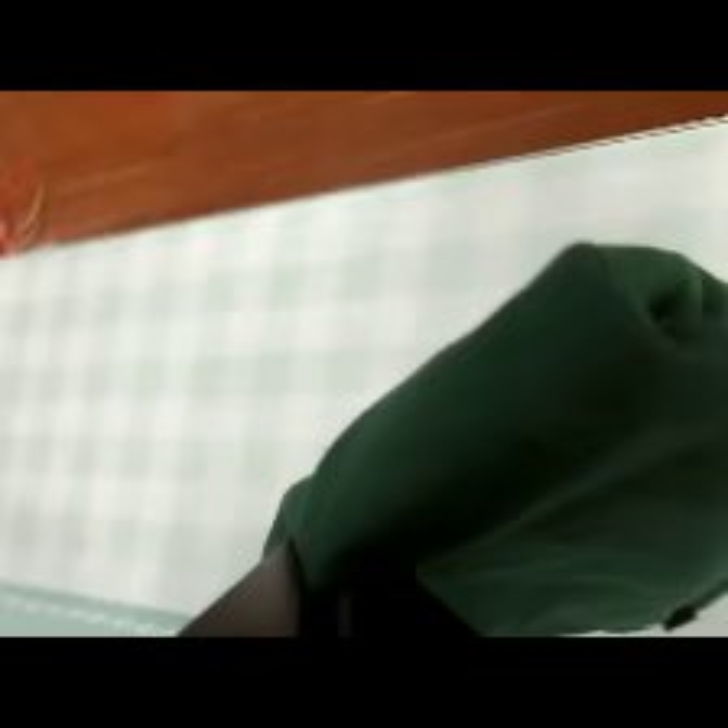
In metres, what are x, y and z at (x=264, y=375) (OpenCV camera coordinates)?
(-0.046, -0.026, 0.676)

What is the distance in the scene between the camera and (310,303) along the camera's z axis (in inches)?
26.01

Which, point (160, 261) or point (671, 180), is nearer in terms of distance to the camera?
point (671, 180)

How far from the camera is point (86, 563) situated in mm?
764

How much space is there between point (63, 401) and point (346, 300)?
376 mm

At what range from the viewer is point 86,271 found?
0.855m

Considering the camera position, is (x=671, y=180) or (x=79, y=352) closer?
(x=671, y=180)

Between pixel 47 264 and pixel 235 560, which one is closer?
pixel 235 560

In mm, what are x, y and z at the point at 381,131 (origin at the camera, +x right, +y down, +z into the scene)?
(57, -238, 650)

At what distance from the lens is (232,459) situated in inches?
26.74

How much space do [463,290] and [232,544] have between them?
297 millimetres

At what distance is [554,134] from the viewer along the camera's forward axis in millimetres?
558

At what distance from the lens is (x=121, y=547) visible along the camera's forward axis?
0.740 metres

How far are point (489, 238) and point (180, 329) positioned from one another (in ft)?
1.074

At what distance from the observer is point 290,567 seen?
0.538 feet

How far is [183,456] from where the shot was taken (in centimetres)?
71.4

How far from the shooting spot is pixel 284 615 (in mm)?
141

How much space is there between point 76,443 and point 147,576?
18.5 cm

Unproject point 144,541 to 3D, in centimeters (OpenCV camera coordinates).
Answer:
(-16.7, 13.3, 72.4)

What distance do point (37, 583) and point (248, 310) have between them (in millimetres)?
380

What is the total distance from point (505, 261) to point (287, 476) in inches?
9.89
